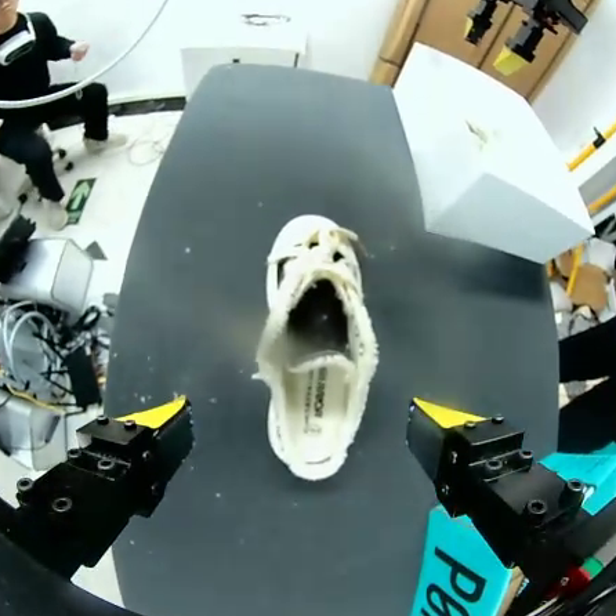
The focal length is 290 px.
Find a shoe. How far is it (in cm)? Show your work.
Pixel: (316, 354)
Edge pixels: (260, 341), (377, 355)
Size in pixels = sqrt((377 - 260)^2 + (355 - 341)^2) = 118 px
Physical size ≈ 8.9 cm
Depth = focal length * physical size / size in pixels = 290 * 8.9 / 118 = 21.9 cm
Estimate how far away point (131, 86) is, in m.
1.14
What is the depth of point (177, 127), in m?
0.38
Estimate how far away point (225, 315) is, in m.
0.30
